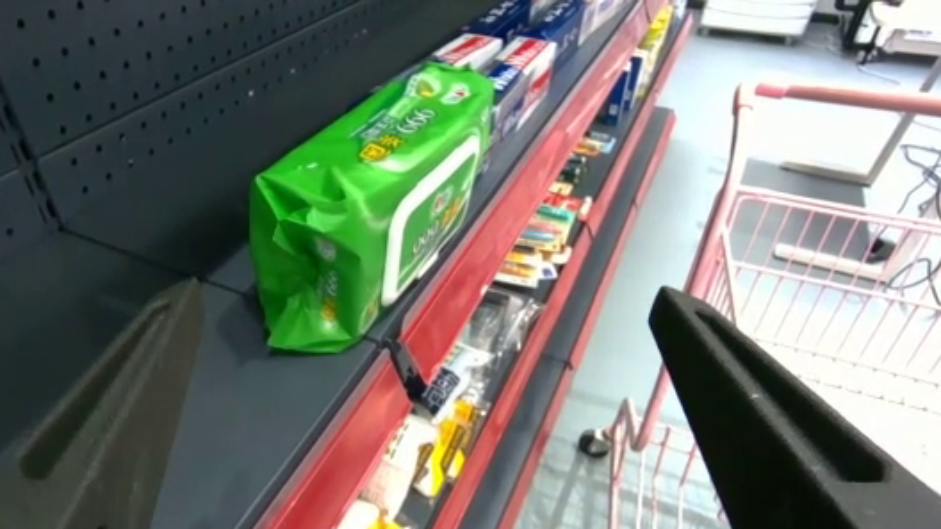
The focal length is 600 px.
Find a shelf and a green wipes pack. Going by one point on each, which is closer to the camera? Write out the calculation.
Shelf: pixel (293, 401), depth ≈ 32.6 cm
Green wipes pack: pixel (373, 196), depth ≈ 29.4 cm
Depths: 29.4 < 32.6
Answer: green wipes pack
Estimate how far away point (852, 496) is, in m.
0.079
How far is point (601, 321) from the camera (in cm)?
165.2
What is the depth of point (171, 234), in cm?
44.8
